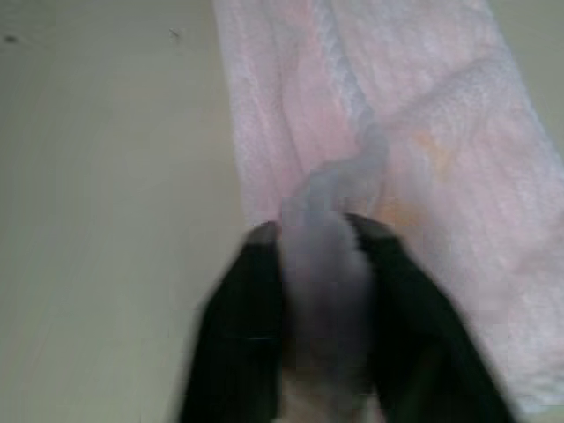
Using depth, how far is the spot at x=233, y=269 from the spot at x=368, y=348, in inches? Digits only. 1.1
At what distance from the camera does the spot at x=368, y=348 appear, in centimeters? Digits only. 6.5
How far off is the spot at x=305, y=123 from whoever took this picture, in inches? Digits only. 5.6
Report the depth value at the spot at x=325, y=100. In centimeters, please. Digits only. 14.6
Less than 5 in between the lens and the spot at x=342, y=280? Yes.
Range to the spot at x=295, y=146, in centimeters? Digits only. 13.8
